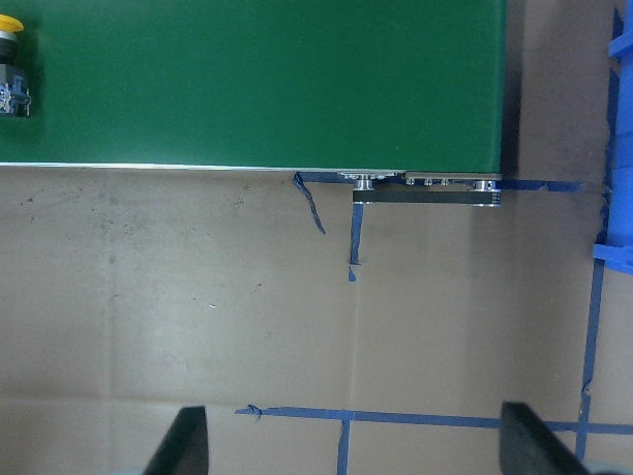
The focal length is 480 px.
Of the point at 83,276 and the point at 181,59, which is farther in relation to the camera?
the point at 83,276

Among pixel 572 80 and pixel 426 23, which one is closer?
pixel 426 23

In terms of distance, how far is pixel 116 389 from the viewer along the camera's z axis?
496 mm

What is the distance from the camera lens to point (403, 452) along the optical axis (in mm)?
489

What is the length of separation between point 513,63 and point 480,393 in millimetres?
323

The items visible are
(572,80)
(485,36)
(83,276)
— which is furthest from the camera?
(83,276)

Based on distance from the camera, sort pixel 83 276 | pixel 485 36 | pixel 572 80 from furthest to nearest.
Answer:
pixel 83 276
pixel 572 80
pixel 485 36

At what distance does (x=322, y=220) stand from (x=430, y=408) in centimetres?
21.9

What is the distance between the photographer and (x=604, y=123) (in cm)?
45.8

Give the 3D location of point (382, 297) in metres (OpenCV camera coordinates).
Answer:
(0.065, 0.060, 0.478)

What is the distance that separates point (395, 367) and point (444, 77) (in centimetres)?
27.8

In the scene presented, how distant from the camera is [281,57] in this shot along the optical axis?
0.398 m

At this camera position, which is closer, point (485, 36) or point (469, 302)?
point (485, 36)

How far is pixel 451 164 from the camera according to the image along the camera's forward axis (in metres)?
0.397

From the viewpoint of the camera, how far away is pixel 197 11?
0.398m

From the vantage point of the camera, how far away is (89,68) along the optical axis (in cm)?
40.5

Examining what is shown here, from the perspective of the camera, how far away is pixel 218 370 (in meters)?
0.490

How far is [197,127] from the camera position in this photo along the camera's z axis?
1.324ft

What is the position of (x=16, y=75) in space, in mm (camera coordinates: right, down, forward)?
(-248, -134, 395)

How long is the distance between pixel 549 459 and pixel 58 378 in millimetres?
511

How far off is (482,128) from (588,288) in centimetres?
20.4

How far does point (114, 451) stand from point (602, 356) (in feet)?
1.666

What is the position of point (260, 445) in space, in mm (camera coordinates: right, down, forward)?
(-58, 215, 495)
